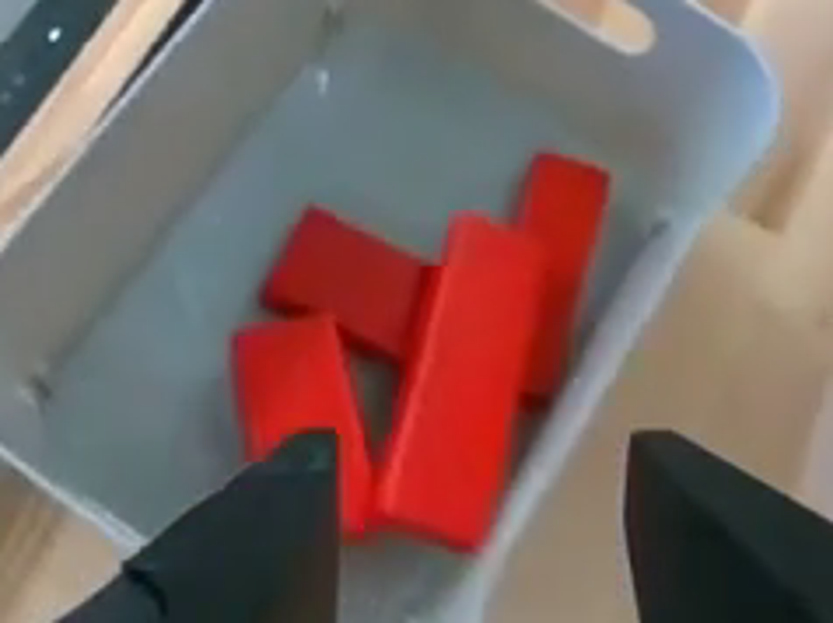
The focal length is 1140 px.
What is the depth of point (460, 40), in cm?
36.0
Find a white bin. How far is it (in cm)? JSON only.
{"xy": [365, 85], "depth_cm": 36.4}
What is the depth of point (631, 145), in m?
0.356
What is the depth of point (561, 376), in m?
0.332
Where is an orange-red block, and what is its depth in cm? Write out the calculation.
Position in the image: (288, 355)
Edges: (247, 441), (357, 420)
Apparent size = √((357 − 247)² + (441 − 420)²) = 112 px
Actual size ≈ 3.0 cm
Distance = focal length × actual size ÷ apparent size = 1140 × 3.0 ÷ 112 = 30.5 cm
